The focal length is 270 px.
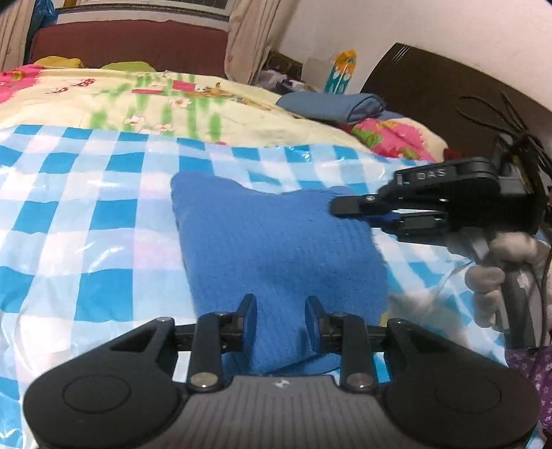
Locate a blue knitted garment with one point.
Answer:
(279, 241)

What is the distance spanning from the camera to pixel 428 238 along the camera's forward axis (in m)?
0.213

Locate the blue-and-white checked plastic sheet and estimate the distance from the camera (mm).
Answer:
(83,213), 239 mm

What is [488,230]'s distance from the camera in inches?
6.09

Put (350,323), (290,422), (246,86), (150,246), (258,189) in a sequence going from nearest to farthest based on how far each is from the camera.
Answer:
(290,422)
(350,323)
(150,246)
(258,189)
(246,86)

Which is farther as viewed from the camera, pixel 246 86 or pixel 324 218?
pixel 246 86

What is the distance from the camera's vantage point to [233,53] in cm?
160.1

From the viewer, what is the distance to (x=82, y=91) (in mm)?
528

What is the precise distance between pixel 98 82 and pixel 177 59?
1.105m

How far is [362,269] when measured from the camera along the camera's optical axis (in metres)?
0.190

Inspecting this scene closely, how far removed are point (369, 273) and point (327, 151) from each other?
1.302 feet

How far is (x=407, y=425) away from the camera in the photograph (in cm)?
3.8

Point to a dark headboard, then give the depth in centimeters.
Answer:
(421, 84), 100.6 centimeters

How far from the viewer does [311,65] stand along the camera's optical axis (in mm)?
1794

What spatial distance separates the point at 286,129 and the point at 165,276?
41.7cm

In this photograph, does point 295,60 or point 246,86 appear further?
point 295,60

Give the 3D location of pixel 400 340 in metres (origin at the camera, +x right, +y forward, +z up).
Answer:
(0.041, 0.075, -0.038)

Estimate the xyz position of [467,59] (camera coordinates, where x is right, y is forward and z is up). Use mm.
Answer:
(905, 839, 815)

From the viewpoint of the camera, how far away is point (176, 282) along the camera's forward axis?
21.6cm

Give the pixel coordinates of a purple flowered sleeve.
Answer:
(542, 369)

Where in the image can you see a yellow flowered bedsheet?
(172, 102)

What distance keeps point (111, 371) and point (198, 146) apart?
44.3cm
